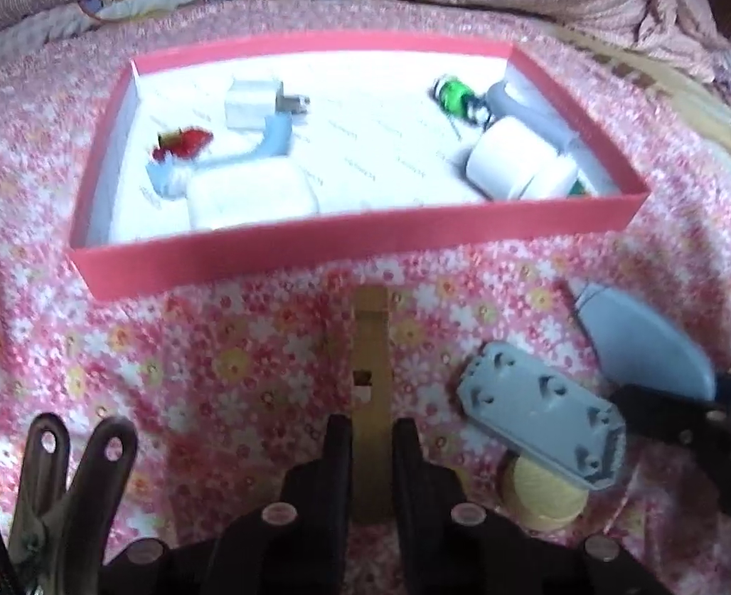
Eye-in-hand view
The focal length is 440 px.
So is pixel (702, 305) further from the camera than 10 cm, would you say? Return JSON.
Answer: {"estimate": true}
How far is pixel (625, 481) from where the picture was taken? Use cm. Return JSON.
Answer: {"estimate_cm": 13.6}
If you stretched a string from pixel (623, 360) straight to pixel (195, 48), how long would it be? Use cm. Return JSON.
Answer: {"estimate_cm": 30.0}
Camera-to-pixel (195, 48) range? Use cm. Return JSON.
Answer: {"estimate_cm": 23.6}
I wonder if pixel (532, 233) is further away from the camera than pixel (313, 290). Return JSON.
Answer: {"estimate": true}
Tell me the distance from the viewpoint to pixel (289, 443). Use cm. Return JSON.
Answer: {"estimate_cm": 13.9}
